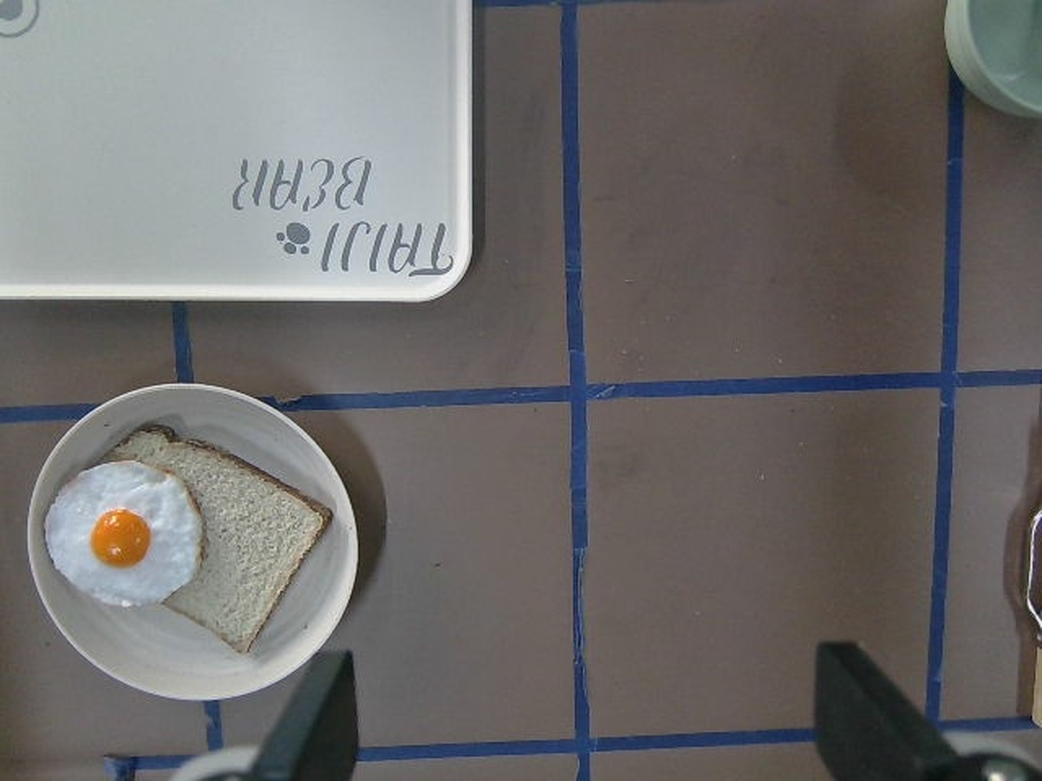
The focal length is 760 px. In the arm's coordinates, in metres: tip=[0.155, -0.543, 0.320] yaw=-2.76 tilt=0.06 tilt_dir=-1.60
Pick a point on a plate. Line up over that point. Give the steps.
Plate: at (147, 646)
Where the gripper would land: (533, 451)
Error right in the picture ≈ -0.248 m
Error up in the picture ≈ -0.118 m
Picture right, in the arm's axes = (cos(yaw), sin(yaw)) = (cos(-2.76), sin(-2.76)) = (-0.928, -0.372)
Picture up, in the arm's axes = (-sin(yaw), cos(yaw)) = (0.372, -0.928)
Move = error right × picture right + error up × picture up = -0.248 × (-0.928, -0.372) + (-0.118) × (0.372, -0.928) = (0.186, 0.202) m
Goal = tip + move = (0.155, -0.543) + (0.186, 0.202) = (0.341, -0.341) m
Length of the move = √(0.186² + 0.202²) = 0.275 m
Lined up already (within 0.02 m)? 0.275 ≥ 0.02, so no
